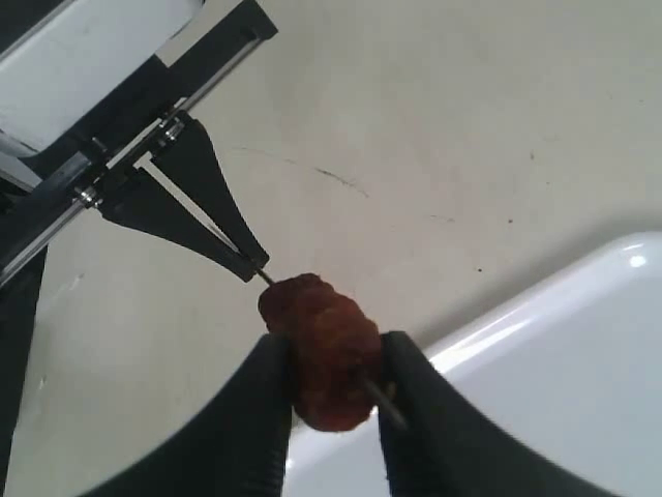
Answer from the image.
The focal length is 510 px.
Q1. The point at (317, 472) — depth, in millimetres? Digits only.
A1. 275

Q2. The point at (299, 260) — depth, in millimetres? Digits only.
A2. 365

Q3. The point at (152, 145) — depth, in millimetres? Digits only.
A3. 199

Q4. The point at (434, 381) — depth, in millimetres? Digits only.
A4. 92

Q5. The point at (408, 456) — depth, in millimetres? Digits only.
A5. 87

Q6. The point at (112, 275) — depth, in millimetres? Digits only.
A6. 483

